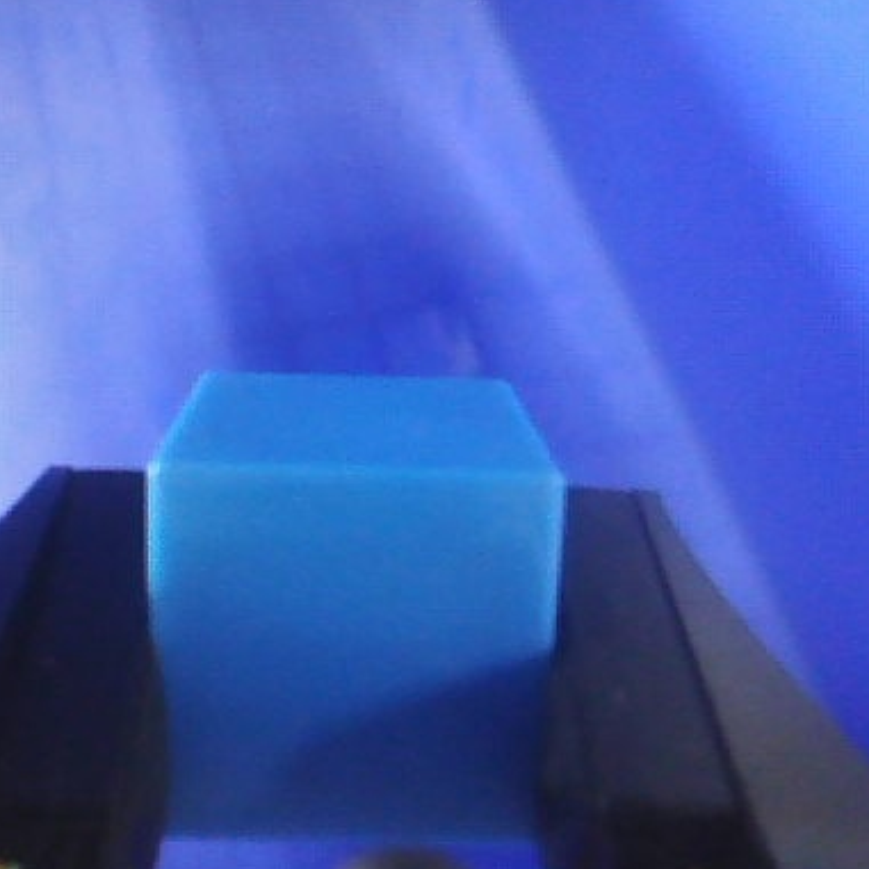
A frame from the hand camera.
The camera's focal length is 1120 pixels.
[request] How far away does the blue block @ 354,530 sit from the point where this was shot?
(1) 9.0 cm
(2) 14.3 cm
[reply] 1
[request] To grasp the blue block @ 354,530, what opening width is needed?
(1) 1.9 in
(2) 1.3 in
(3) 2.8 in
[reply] 2
